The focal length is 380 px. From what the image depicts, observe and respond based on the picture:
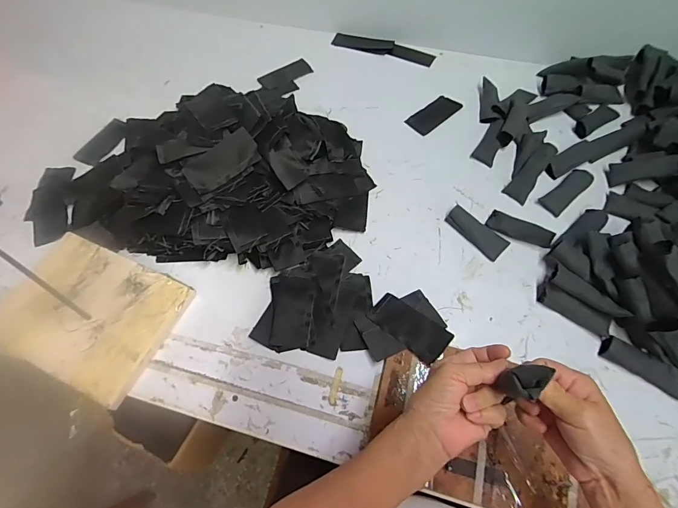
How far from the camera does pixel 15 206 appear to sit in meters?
0.671

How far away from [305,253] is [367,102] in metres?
0.383

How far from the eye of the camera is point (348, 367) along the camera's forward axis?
53.2 cm

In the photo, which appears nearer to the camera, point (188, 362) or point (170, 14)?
point (188, 362)

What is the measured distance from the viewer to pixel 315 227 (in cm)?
62.5

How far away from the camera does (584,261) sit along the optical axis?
54.8 centimetres

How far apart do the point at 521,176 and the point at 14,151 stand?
3.183ft

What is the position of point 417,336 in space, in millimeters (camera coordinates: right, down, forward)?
(111, 116, 531)

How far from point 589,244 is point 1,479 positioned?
1.712 m

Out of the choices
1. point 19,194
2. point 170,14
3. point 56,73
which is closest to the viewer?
point 19,194

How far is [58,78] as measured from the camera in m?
0.899

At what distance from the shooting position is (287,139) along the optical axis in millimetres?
605

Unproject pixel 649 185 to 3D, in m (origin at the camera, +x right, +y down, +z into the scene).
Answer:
(0.510, -0.112, 0.621)

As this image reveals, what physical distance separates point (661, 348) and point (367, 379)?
37.8cm

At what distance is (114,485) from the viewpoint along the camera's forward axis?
1112 mm

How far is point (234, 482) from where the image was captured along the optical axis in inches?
43.95

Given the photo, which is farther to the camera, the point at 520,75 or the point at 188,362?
the point at 520,75

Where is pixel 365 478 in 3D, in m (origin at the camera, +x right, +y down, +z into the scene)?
(0.022, 0.188, 0.318)

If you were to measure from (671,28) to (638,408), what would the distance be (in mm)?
686

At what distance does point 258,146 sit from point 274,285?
0.713 feet

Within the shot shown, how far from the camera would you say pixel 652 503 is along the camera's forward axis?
0.300 metres

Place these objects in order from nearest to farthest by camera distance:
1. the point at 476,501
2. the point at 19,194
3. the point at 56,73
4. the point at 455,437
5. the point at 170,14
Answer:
the point at 455,437
the point at 476,501
the point at 19,194
the point at 56,73
the point at 170,14
